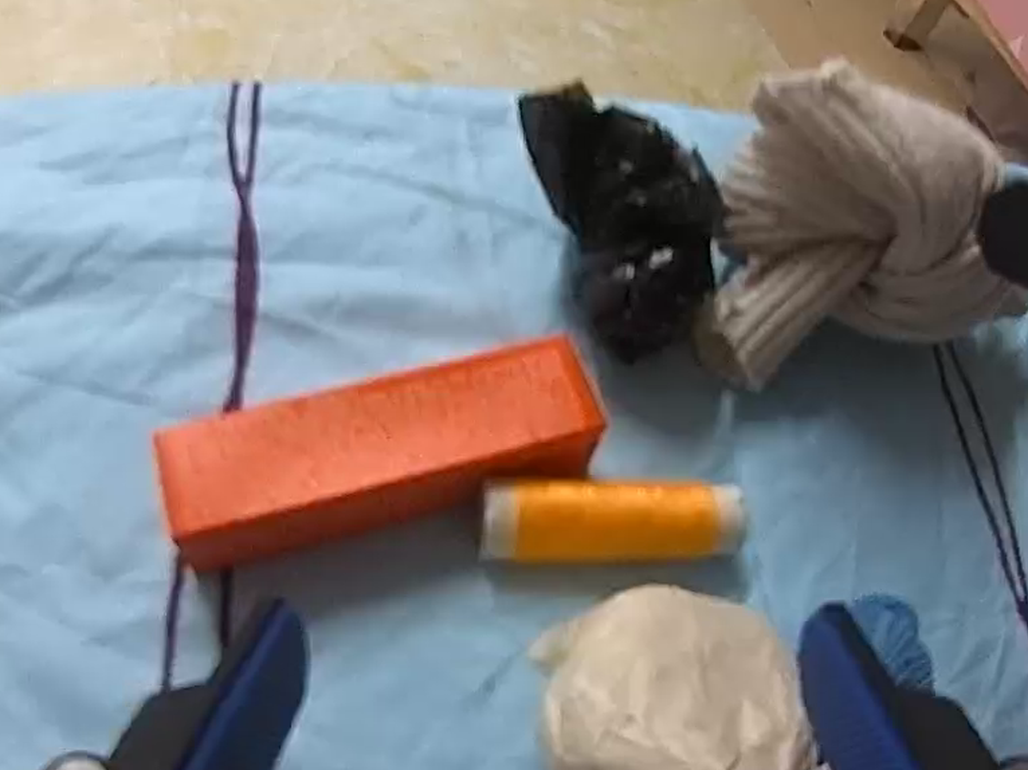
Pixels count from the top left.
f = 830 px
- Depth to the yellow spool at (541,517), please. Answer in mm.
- The camera is 166 mm from the yellow spool at (541,517).
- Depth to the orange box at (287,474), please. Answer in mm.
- The camera is 151 mm from the orange box at (287,474).
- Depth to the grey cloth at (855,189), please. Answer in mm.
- The camera is 175 mm from the grey cloth at (855,189).
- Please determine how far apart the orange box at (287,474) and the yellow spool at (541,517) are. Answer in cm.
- I get 5.1 cm.
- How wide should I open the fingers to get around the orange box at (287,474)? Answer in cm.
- I'd put it at 2.9 cm.
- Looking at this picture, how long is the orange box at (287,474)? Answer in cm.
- About 9.0 cm, I think.
